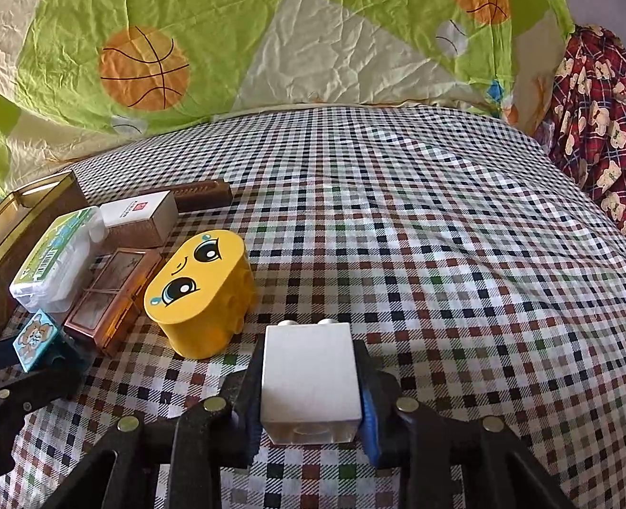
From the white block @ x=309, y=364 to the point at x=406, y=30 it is 18.6 inches.
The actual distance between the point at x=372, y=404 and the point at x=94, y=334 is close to 5.4 inches.
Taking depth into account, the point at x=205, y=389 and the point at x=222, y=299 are 1.7 inches apart.
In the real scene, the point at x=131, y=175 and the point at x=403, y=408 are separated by 14.9 inches, point to point.
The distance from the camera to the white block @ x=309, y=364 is 3.6 inches.
